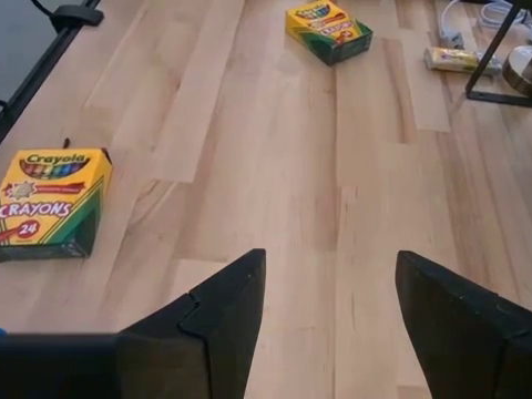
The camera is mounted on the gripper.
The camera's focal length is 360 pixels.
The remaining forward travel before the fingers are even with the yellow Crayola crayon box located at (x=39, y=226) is 156 millimeters.
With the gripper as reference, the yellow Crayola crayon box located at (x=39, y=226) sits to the left.
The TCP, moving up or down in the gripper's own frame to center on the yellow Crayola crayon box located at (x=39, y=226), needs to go 60 millimeters down.
